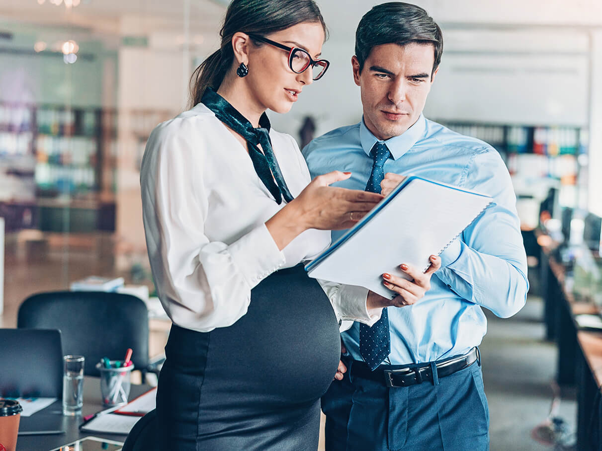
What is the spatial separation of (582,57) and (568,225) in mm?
2773

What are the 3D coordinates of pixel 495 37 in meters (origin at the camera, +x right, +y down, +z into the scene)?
(2.44, -2.35, 8.21)

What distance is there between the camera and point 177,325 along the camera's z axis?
1.22m

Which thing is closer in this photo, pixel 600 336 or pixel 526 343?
pixel 600 336

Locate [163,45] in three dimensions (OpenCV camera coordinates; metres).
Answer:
(-1.43, -1.88, 6.85)

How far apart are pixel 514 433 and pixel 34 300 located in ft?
10.1

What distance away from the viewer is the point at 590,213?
224 inches

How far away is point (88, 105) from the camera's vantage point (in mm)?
5876

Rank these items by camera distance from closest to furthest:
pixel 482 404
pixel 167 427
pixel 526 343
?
pixel 167 427 → pixel 482 404 → pixel 526 343

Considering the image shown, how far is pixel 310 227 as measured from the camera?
3.83 feet

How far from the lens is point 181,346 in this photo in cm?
122

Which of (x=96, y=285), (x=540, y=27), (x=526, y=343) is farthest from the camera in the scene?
(x=540, y=27)

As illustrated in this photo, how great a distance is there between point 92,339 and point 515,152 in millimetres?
7212

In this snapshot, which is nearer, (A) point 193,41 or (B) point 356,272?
(B) point 356,272

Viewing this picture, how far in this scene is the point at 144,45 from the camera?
6.57 m

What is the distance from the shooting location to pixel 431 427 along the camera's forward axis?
62.9 inches

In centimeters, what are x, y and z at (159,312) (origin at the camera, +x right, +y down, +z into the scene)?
(-79, 49, 369)

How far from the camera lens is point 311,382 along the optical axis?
1303mm

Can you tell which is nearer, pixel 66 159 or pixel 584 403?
pixel 584 403

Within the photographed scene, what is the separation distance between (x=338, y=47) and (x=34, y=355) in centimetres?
680

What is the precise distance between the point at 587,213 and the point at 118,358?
471 cm

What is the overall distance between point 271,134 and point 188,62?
6170 mm

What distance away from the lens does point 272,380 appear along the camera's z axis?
125 centimetres
